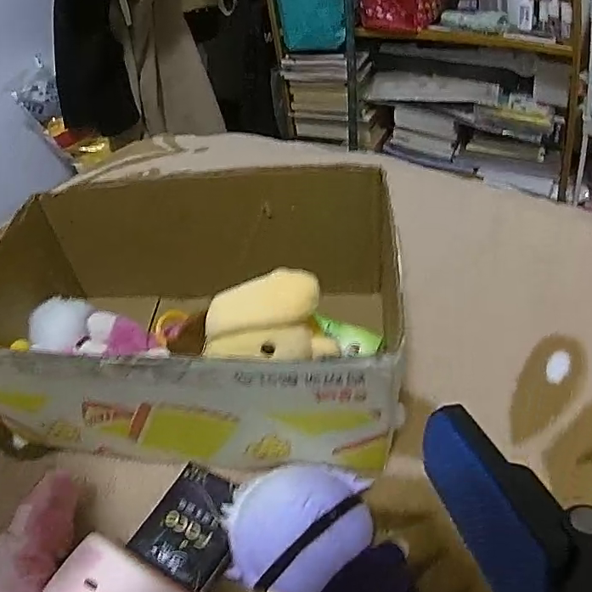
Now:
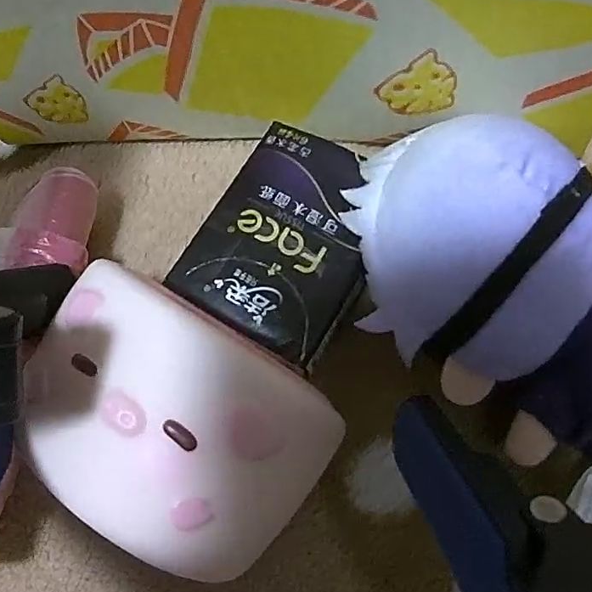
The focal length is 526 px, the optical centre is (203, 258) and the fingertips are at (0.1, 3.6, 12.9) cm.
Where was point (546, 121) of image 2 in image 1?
[346, 462]
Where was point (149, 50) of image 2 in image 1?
[121, 420]
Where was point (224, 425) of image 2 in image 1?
out of view
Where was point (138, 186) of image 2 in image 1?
[109, 484]
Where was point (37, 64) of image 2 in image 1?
[54, 413]
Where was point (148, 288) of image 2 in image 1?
[117, 549]
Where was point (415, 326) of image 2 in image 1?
[252, 575]
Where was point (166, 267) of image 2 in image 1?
[127, 537]
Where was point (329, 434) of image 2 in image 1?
out of view
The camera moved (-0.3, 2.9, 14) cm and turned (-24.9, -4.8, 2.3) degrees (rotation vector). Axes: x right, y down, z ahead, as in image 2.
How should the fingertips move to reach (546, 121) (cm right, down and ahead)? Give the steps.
Same point in image 1: (346, 462)
Lens distortion: too large to triangulate
Depth by eye ≈ 13.3 cm
Right of the camera ≈ 10.6 cm
Down from the camera ≈ -4.2 cm
From the fingertips = (right, down, depth) − fingertips = (10.6, -4.2, 13.3) − (0.1, 3.6, 12.9) = (10.5, -7.8, 0.4) cm
Is that point where the fingertips would close? no
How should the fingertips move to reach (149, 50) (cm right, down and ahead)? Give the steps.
Same point in image 1: (121, 420)
Lens distortion: too large to triangulate
Depth by eye ≈ 15.1 cm
Right of the camera ≈ -1.6 cm
Down from the camera ≈ -6.3 cm
From the fingertips = (right, down, depth) − fingertips = (-1.6, -6.3, 15.1) − (0.1, 3.6, 12.9) = (-1.7, -9.9, 2.2) cm
Is that point where the fingertips would close? no
